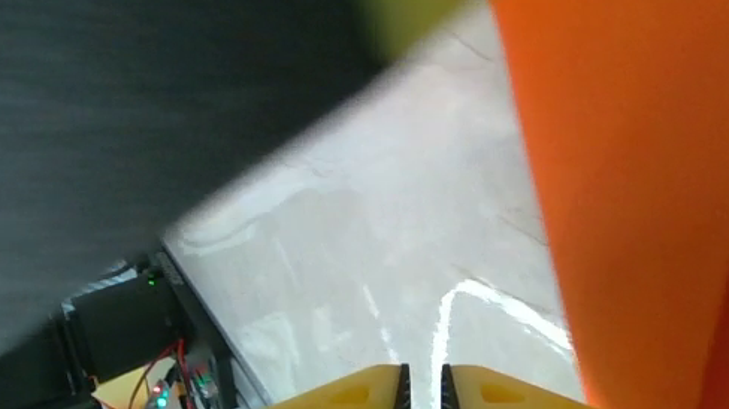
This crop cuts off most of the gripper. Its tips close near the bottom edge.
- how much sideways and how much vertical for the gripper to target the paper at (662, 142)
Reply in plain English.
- You point straight at the paper after moving 34 millimetres right and 39 millimetres up.
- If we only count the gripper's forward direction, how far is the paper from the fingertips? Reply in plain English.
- The paper lies ahead of the gripper tips, along the gripper axis, by 9 millimetres.
